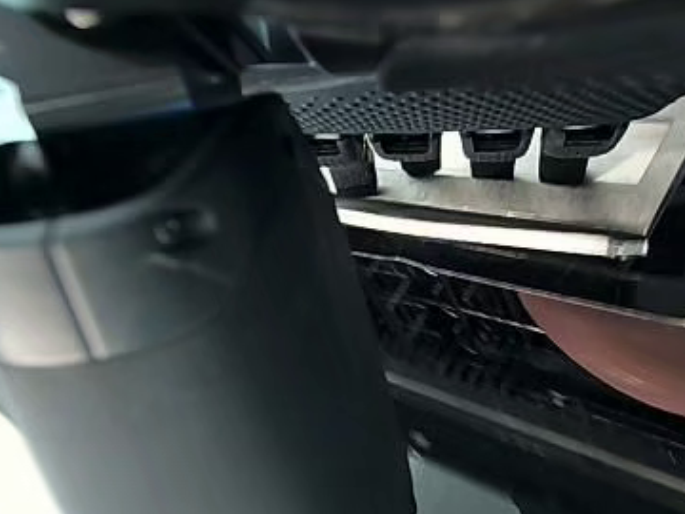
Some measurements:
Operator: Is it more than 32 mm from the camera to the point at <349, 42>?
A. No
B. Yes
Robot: B.
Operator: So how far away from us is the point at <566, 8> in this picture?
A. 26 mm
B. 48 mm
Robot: B.
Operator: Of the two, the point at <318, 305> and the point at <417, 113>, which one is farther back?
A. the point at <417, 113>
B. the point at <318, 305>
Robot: A.
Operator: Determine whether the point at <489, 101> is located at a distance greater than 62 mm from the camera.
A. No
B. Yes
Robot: B.
